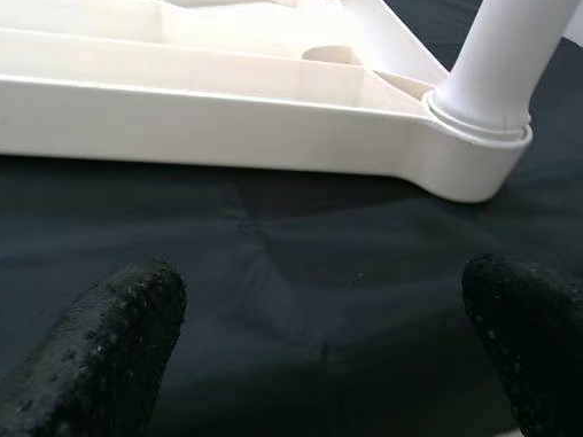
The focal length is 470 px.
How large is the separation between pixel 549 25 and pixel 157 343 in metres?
0.217

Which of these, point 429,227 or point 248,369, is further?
point 429,227

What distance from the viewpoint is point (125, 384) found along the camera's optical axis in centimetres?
7.0

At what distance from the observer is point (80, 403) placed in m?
0.058

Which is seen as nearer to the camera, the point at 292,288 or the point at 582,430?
the point at 582,430

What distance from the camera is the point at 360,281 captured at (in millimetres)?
201

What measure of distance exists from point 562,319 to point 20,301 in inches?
6.63

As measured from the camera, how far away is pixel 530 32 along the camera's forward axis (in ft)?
0.696

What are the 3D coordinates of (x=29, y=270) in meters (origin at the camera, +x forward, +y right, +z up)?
(0.177, -0.099, -0.020)

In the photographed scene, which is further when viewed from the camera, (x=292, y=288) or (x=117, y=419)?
(x=292, y=288)

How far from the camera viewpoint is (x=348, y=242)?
0.715ft

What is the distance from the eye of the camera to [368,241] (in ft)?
0.723

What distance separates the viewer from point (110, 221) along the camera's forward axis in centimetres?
20.2

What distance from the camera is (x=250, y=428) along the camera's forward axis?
0.543ft

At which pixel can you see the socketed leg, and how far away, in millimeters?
(508, 40), 216 millimeters

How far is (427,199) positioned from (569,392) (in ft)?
0.618

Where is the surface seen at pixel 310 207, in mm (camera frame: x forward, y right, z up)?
(232, 10, 5)
